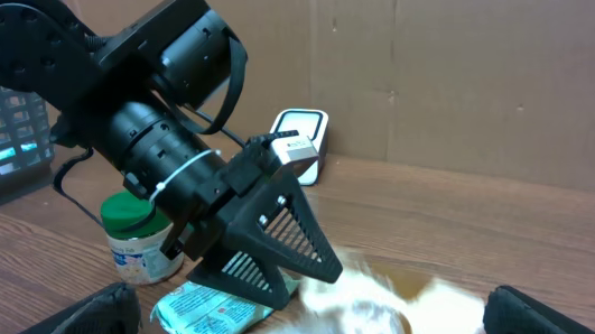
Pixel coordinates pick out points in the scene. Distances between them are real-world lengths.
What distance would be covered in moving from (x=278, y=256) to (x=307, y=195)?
32.9 cm

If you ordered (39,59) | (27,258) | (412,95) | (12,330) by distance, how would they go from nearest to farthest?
(39,59), (12,330), (27,258), (412,95)

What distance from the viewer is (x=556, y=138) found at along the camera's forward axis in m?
0.512

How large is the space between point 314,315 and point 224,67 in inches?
9.05

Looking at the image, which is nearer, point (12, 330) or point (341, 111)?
point (12, 330)

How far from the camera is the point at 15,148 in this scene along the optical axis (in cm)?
58.5

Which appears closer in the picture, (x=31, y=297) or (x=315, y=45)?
(x=31, y=297)

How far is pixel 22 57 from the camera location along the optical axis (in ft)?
0.666

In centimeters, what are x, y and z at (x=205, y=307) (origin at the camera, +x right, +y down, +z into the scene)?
(-7.8, 12.0, 31.3)

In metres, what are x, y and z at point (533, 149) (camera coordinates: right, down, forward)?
(0.360, -0.026, 0.532)

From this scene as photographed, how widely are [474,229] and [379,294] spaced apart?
0.180m

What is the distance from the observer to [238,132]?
2.587 feet

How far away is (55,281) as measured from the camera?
0.397 metres

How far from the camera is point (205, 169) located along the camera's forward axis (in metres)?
0.235

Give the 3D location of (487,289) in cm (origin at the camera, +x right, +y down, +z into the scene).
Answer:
(19.0, 12.2, 35.1)

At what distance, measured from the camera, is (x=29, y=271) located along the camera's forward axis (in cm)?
41.5

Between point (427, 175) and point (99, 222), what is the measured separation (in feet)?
1.599

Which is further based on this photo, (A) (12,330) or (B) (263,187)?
(A) (12,330)

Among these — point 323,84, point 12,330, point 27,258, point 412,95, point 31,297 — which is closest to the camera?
point 12,330

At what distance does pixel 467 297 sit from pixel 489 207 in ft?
0.626

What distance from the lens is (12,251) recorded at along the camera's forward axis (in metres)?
0.451

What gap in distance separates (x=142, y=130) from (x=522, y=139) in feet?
1.748

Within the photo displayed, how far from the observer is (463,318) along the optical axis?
312 mm
